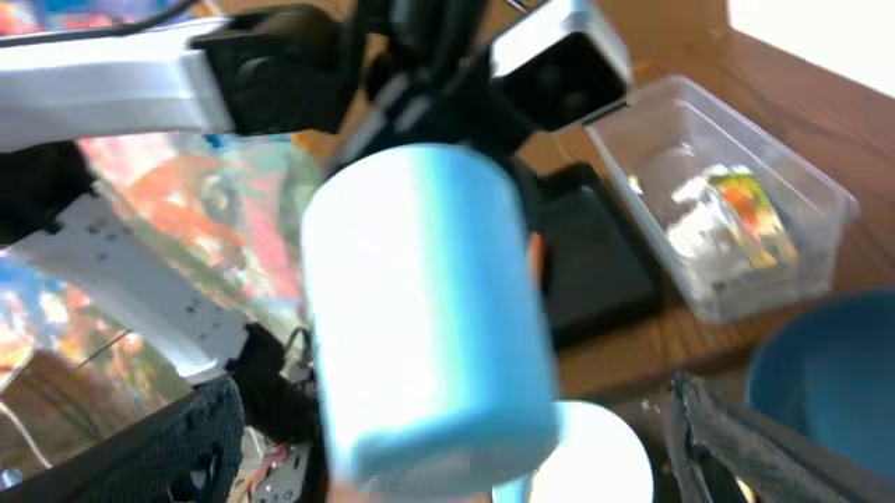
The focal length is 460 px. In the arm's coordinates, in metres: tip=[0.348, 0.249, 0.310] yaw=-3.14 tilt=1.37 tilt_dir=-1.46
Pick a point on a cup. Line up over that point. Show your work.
Cup: pixel (435, 322)
Spot straight below the gripper: (457, 432)
Gap right in the picture ≈ 0.001 m
Gap up in the picture ≈ 0.023 m
Picture right, in the arm's axes = (cos(yaw), sin(yaw)) = (cos(-3.14), sin(-3.14)) = (-1.000, -0.002)
Picture up, in the arm's axes = (-sin(yaw), cos(yaw)) = (0.002, -1.000)
Move = gap right · picture right + gap up · picture up = 0.001 · (-1.000, -0.002) + 0.023 · (0.002, -1.000) = (-0.001, -0.023) m
New position = tip + move = (0.348, 0.249) + (-0.001, -0.023) = (0.347, 0.226) m
Distance to move = √((-0.001)² + (-0.023)²) = 0.023 m
Lined up already (within 0.02 m)? 0.023 ≥ 0.02, so no
